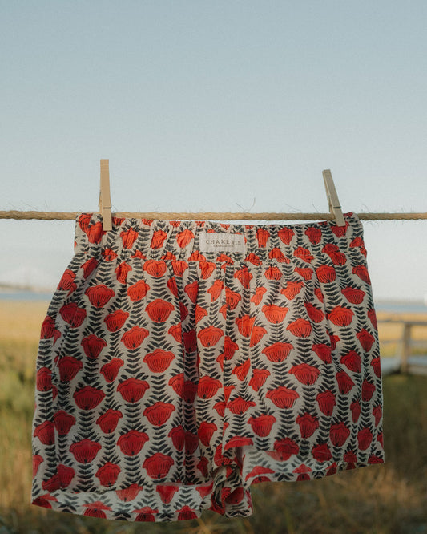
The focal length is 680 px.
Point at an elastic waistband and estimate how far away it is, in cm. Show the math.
Pixel: (211, 238)
Edge pixels: (74, 238), (360, 238)
Size in the image = 360 - 74 = 286 px
Real size ≈ 34.1 cm
Depth = focal length * real size / size in the image = 680 * 34.1 / 286 = 81.1 cm
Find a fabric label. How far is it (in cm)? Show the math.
Pixel: (222, 242)
Edge pixels: (199, 240), (243, 243)
Size in the image = sqrt((243 - 199)^2 + (243 - 240)^2) = 44 px
Real size ≈ 5.3 cm
Depth = focal length * real size / size in the image = 680 * 5.3 / 44 = 81.9 cm
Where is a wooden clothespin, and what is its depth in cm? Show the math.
Pixel: (105, 196)
Edge pixels: (104, 159), (106, 230)
Size in the image = sqrt((106 - 104)^2 + (230 - 159)^2) = 71 px
Real size ≈ 8.2 cm
Depth = focal length * real size / size in the image = 680 * 8.2 / 71 = 78.5 cm
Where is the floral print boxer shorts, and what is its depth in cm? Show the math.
Pixel: (204, 366)
Edge pixels: (31, 430), (372, 303)
Size in the image = sqrt((372 - 31)^2 + (430 - 303)^2) = 364 px
Real size ≈ 40.7 cm
Depth = focal length * real size / size in the image = 680 * 40.7 / 364 = 76.0 cm
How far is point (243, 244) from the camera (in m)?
0.818
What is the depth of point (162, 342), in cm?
75.4
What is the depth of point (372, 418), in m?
0.793
